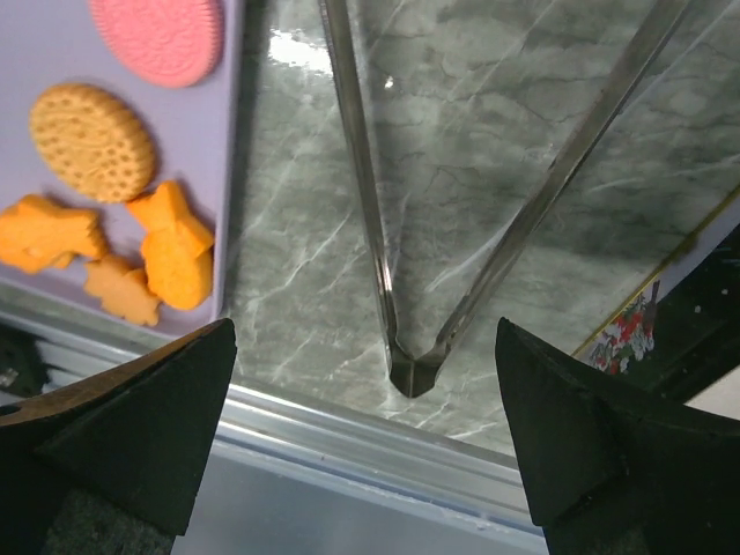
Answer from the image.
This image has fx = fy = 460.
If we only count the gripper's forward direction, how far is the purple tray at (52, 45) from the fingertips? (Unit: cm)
8.8 cm.
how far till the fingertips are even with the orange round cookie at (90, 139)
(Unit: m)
0.070 m.
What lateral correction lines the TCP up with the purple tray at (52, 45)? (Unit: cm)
Left 11.5 cm.
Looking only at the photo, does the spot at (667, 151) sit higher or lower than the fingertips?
Higher.
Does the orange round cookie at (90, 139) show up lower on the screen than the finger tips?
No.
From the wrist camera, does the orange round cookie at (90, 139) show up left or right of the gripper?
Left.
